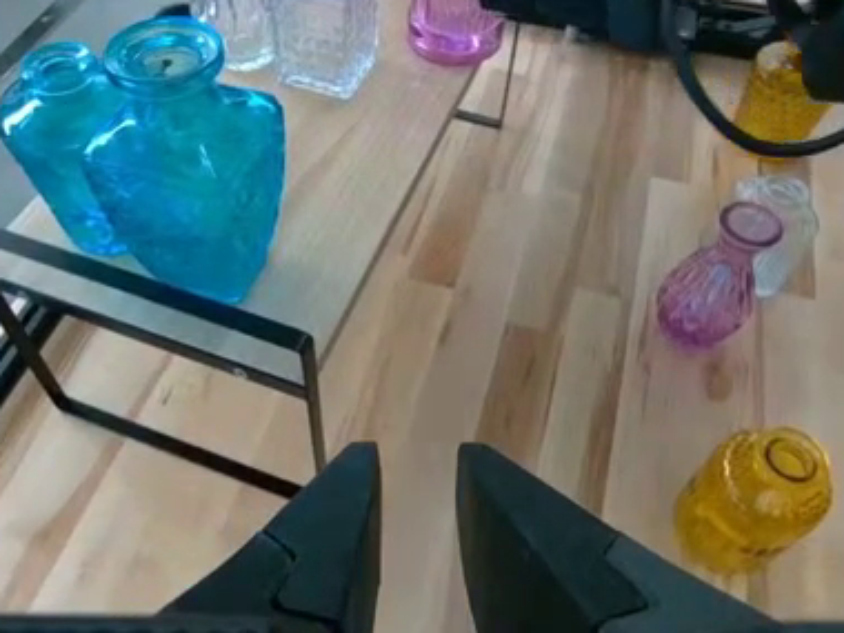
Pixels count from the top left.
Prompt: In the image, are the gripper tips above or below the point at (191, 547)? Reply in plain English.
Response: The gripper tips appear above the point at (191, 547) in the image.

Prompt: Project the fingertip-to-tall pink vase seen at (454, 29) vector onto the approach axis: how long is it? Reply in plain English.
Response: About 0.401 m, forward only.

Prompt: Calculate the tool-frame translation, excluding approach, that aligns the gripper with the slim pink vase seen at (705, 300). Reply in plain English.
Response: It's 0.216 m right and 0.076 m down.

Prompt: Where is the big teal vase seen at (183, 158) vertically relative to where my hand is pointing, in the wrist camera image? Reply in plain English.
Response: Target offset 0.030 m up.

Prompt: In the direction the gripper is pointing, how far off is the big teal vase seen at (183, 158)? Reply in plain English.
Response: Still 0.196 m.

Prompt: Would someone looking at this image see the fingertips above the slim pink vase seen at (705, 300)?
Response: No.

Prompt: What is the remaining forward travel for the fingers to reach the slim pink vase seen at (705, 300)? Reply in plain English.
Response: Approximately 0.363 m.

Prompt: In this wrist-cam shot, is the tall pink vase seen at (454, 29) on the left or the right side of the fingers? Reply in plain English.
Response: Pretty sure it's right.

